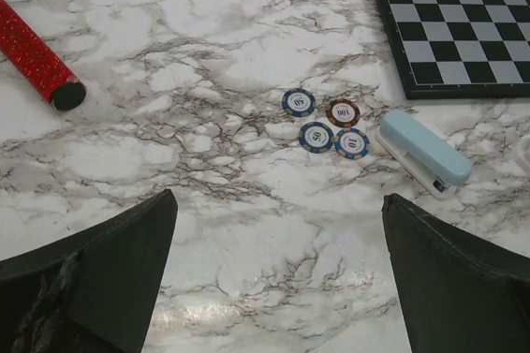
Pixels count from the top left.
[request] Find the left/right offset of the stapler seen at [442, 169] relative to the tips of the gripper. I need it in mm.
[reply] 151 millimeters to the right.
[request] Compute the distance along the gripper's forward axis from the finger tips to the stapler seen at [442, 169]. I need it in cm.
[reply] ~13.6 centimeters.
